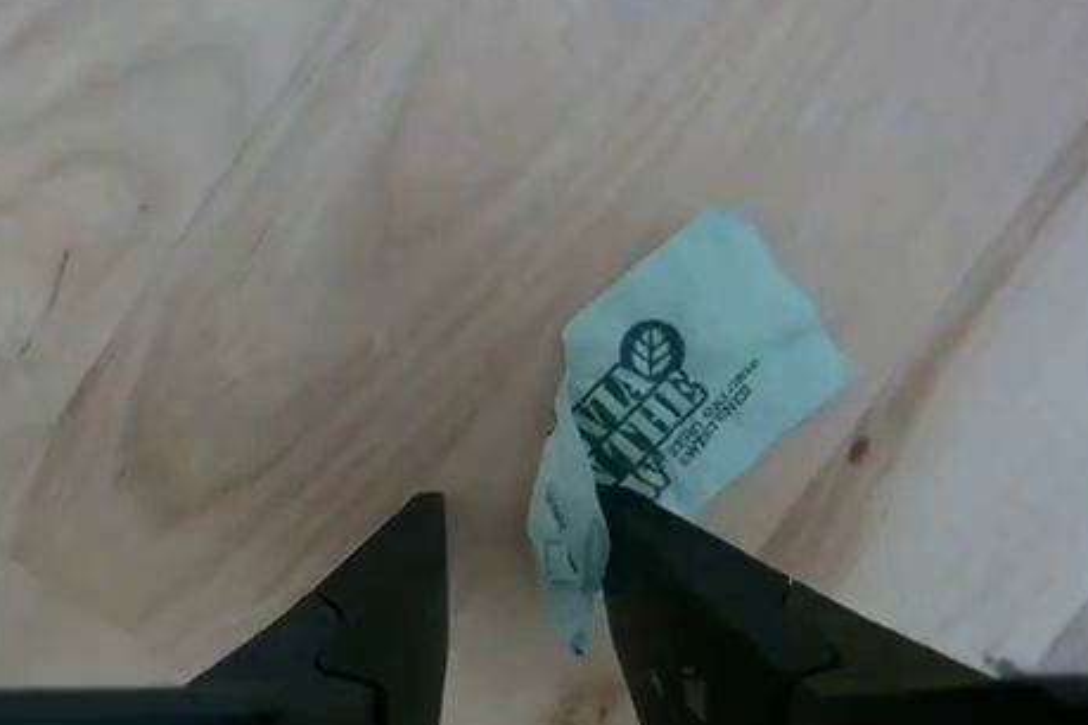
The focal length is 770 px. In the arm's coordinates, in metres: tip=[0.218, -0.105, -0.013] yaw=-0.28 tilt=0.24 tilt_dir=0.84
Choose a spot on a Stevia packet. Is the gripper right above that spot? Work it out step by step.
Stevia packet: at (674, 408)
Going straight down, the gripper lands at: (518, 513)
Error right in the image ~ 0.021 m
Error up in the image ~ 0.015 m
Image right, in the arm's axes = (cos(yaw), sin(yaw)) = (cos(-0.28), sin(-0.28)) = (0.961, -0.276)
Image up, in the arm's axes = (-sin(yaw), cos(yaw)) = (0.276, 0.961)
Move = error right * image right + error up * image up = 0.021 * (0.961, -0.276) + 0.015 * (0.276, 0.961) = (0.024, 0.009) m
New position = tip + move = (0.218, -0.105) + (0.024, 0.009) = (0.242, -0.096) m
Length of the move = sqrt(0.024**2 + 0.009**2) = 0.026 m
Lined up (within 0.02 m)? 0.026 >= 0.02, so no
